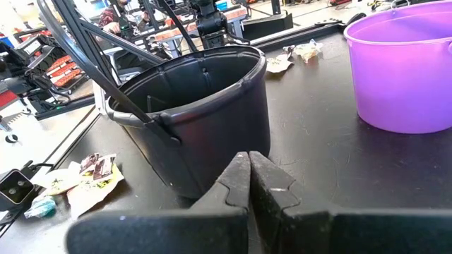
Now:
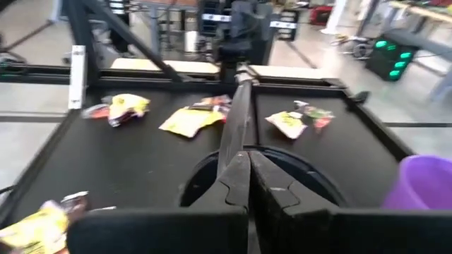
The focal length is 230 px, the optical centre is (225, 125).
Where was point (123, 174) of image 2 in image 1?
hidden
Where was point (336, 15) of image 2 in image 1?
out of view
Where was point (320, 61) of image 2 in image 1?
hidden
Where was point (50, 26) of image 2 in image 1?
hidden
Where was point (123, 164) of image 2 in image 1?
hidden
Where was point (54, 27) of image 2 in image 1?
hidden
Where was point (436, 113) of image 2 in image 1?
out of view
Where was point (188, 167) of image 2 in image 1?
hidden
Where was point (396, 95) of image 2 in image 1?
out of view
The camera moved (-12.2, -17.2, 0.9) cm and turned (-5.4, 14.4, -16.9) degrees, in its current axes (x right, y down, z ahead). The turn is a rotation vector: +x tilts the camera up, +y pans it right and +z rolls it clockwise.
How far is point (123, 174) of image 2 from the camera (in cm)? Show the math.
Same point in image 1: hidden, so can't triangulate
Estimated depth ≈ 38.9 cm
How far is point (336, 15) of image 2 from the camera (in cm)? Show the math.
Same point in image 1: out of view, so can't triangulate
Estimated depth ≈ 412.6 cm
